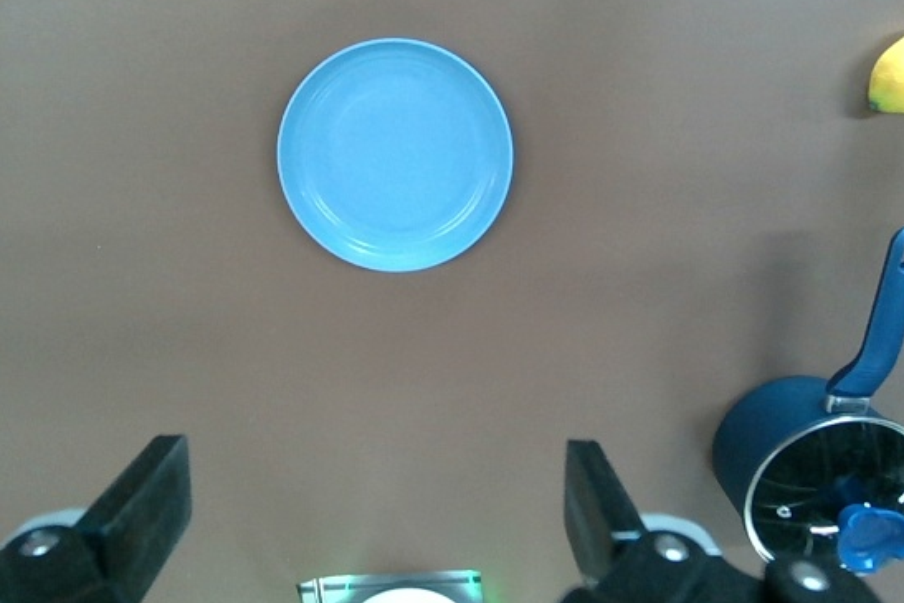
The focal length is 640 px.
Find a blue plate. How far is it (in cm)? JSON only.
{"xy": [394, 136], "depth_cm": 55.4}
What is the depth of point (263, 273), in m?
0.591
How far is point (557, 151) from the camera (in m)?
0.563
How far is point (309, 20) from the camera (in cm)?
53.3
